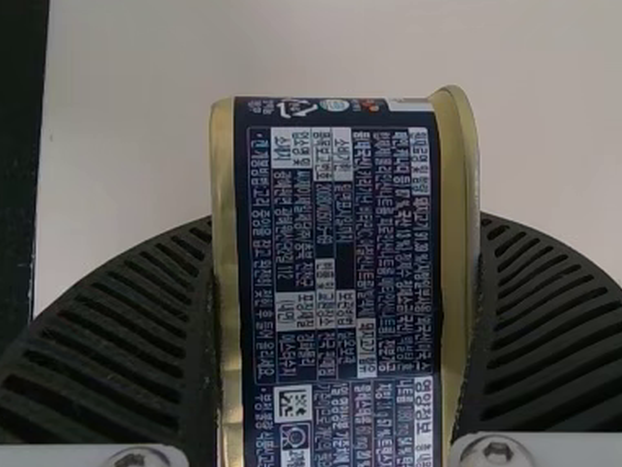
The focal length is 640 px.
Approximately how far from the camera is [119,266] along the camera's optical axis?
4.33 inches

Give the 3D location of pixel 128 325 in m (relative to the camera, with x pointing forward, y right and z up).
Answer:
(0.097, -0.026, -0.013)

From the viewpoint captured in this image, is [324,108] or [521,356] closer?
[521,356]

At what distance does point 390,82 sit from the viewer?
0.245 metres

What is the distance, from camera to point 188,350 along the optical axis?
3.57 inches

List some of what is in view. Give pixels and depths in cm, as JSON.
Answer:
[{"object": "can", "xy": [346, 332], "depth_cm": 10.8}]

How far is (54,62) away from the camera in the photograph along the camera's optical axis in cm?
22.5

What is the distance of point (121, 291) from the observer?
0.103m

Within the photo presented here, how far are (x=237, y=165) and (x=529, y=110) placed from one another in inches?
7.23

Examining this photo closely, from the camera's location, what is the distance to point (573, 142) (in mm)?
258

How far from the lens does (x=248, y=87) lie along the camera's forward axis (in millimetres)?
235

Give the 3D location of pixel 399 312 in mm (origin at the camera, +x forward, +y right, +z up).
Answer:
(108, 15, -13)

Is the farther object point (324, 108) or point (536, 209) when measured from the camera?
point (536, 209)

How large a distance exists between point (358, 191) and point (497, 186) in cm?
16.0

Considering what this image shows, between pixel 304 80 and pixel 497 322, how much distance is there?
0.544ft

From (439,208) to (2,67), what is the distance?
172 mm

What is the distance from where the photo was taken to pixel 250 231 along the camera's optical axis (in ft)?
0.351

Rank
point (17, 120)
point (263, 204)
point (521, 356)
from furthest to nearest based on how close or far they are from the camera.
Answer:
point (17, 120) → point (263, 204) → point (521, 356)
